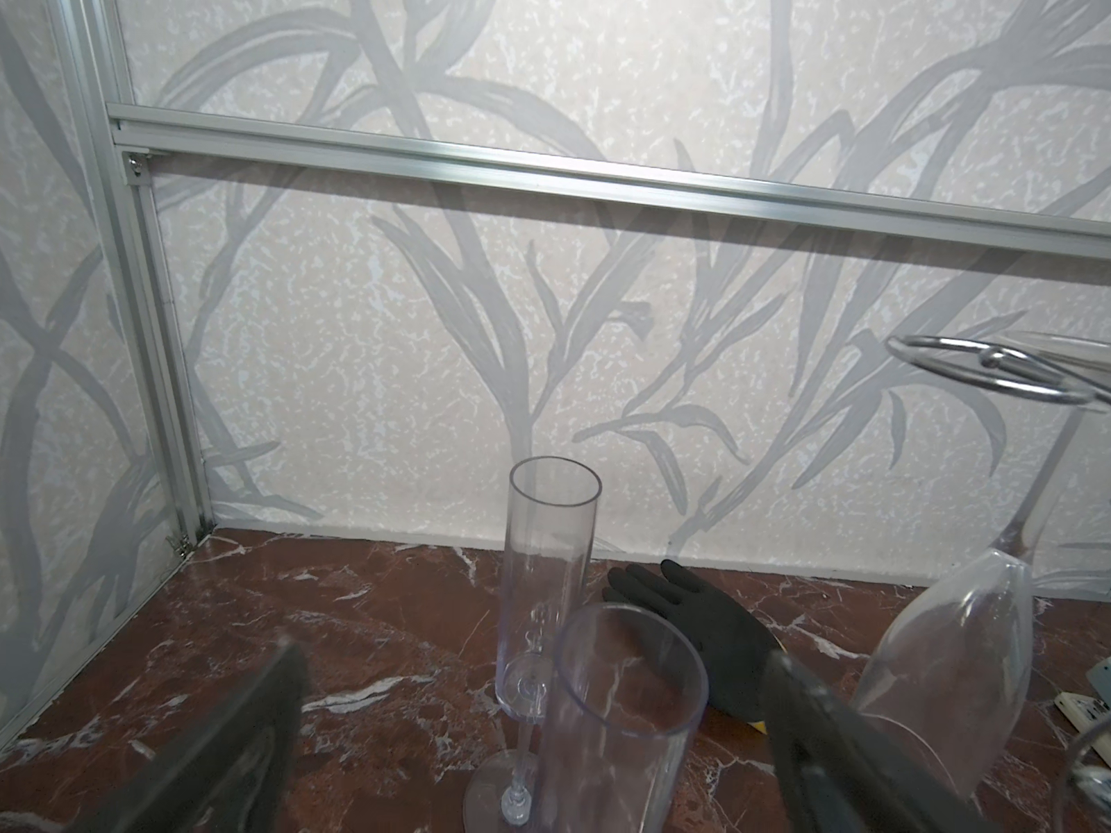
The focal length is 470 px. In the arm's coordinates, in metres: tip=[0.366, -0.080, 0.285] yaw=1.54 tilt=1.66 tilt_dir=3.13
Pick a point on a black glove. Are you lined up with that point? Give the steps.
Black glove: at (734, 643)
Spot straight below the gripper: below the picture
Offset right in the picture: about 0.216 m
Offset up in the picture: about 0.253 m
Picture right, in the arm's axes = (cos(yaw), sin(yaw)) = (cos(1.54), sin(1.54)) = (0.031, 1.000)
Picture up, in the arm's axes = (-sin(yaw), cos(yaw)) = (-1.000, 0.031)
Move = offset right * picture right + offset up * picture up = 0.216 * (0.031, 1.000) + 0.253 * (-1.000, 0.031) = (-0.246, 0.224) m
New position = tip + move = (0.366, -0.080) + (-0.246, 0.224) = (0.120, 0.144) m
Length of the move = sqrt((-0.246)^2 + 0.224^2) = 0.333 m
Lined up (within 0.02 m)? 0.333 >= 0.02, so no
